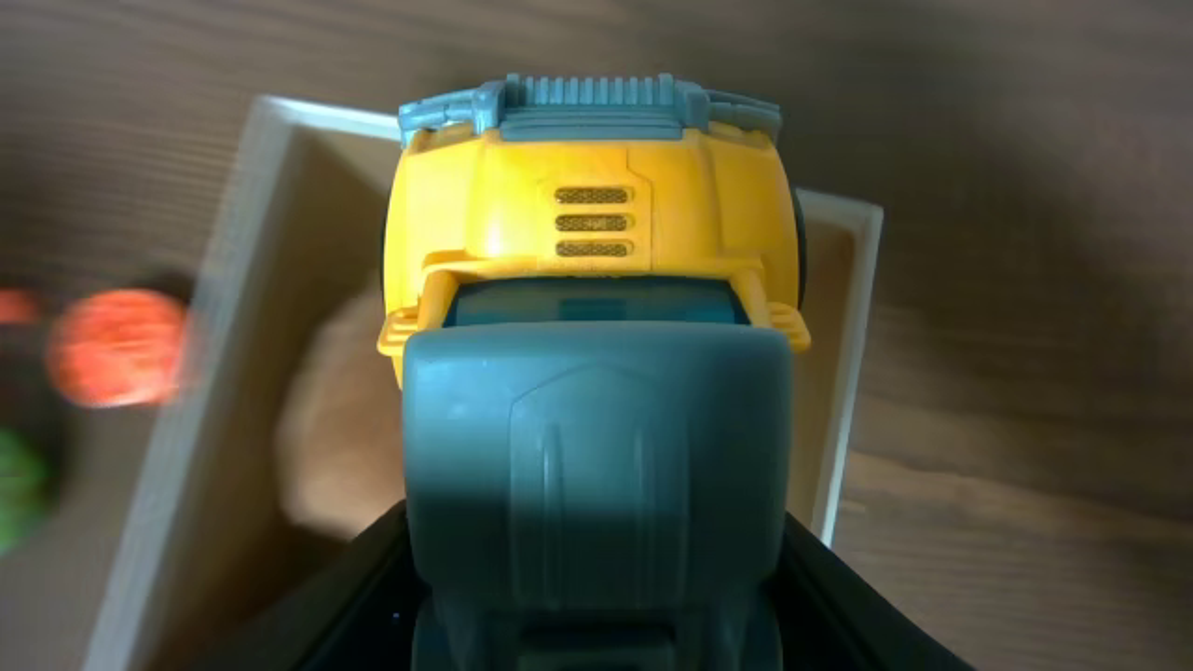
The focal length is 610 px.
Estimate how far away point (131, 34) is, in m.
0.313
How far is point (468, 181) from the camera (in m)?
0.078
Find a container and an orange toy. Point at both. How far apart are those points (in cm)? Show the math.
Container: at (213, 558), depth ≈ 19.1 cm
Orange toy: at (118, 332), depth ≈ 26.1 cm
Difference in the image plane ≈ 11.2 cm
Depth difference = 26.1 − 19.1 = 7.0 cm
Total distance = √(difference in the image plane² + depth difference²) = √(11.2² + 7.0²) = 13.2 cm
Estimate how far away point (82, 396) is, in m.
0.261
